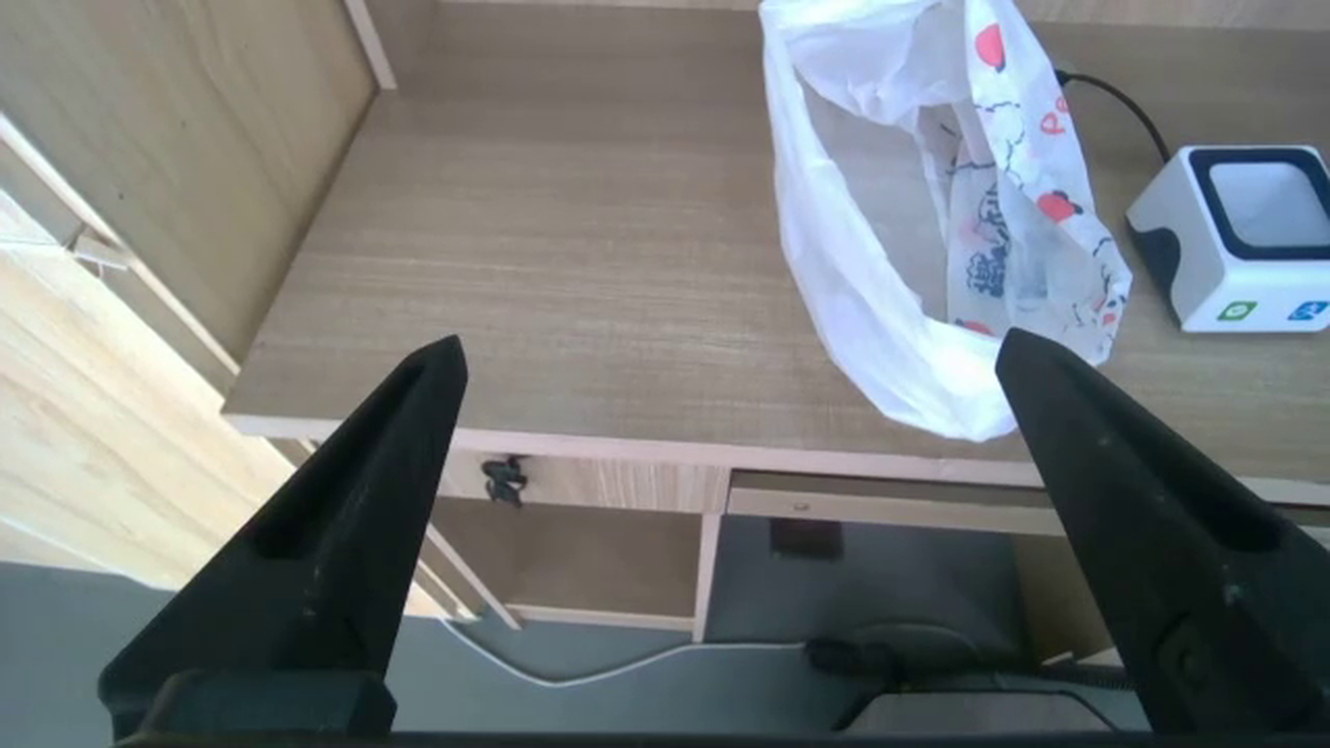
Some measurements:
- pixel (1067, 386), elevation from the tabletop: 0.27 m
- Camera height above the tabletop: 0.35 m
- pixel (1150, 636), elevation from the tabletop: 0.26 m
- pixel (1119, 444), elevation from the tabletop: 0.27 m
